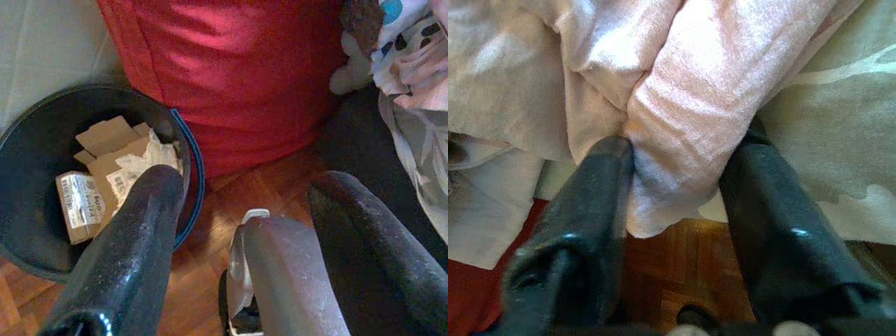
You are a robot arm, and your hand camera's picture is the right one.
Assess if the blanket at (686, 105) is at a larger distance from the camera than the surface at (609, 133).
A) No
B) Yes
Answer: A)
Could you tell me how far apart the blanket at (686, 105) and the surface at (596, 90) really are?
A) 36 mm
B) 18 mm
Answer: A)
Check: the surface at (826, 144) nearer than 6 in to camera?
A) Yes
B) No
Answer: A)
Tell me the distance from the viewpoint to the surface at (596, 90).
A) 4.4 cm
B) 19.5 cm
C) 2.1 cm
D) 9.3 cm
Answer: D)
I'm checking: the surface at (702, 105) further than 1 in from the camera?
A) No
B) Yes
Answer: B)
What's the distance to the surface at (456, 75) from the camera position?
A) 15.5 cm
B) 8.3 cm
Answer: B)
